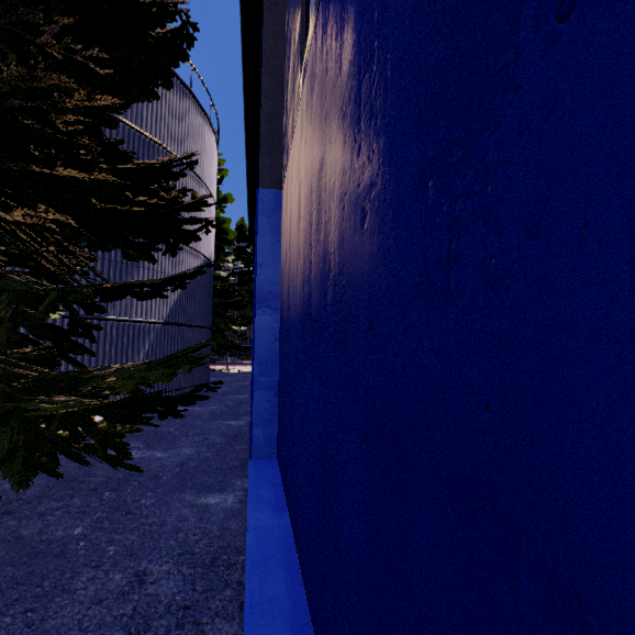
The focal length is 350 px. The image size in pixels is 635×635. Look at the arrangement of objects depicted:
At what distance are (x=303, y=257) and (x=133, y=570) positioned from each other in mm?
3380

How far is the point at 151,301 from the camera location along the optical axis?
1164 cm

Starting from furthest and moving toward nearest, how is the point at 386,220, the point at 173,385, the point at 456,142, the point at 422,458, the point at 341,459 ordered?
the point at 173,385 → the point at 341,459 → the point at 386,220 → the point at 422,458 → the point at 456,142

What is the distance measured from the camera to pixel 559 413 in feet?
1.90

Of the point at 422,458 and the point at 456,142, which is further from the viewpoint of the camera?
the point at 422,458

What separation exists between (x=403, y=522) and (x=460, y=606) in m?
0.31

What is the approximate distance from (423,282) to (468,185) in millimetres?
298

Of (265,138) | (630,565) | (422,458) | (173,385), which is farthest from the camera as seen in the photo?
(173,385)

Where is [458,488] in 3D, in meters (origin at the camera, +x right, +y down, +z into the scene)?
(0.33, 0.40, 0.85)

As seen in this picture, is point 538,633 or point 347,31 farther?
point 347,31

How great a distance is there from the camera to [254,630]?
2.57 metres

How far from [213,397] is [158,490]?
8.82 metres

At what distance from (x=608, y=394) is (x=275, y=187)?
22.5 ft

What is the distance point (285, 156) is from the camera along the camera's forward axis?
6305mm

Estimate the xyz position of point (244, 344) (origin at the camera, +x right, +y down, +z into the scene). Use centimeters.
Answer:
(-696, 252, 3304)

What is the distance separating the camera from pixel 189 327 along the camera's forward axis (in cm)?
1379

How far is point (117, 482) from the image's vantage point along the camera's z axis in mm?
5234

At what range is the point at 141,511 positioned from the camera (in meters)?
4.38

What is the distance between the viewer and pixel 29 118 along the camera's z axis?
1.87 metres

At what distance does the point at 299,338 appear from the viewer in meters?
3.74

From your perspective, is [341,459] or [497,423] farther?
[341,459]

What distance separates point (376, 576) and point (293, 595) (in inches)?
82.5

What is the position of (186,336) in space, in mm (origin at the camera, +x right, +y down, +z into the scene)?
(-5123, 738, 13523)
